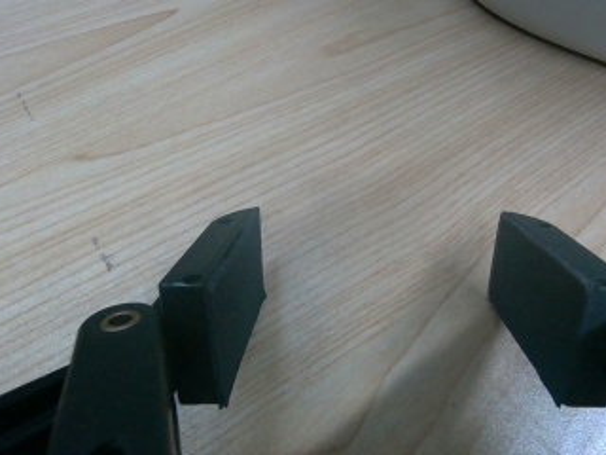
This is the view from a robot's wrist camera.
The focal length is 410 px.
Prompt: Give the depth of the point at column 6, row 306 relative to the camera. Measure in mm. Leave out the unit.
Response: 111

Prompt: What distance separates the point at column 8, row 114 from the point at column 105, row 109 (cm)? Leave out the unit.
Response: 3.0

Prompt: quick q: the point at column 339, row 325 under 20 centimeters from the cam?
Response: yes

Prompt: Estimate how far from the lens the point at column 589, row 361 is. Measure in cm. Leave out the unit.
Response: 6.4

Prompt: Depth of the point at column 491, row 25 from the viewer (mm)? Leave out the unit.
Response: 158

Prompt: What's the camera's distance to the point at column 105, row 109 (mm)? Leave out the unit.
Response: 143

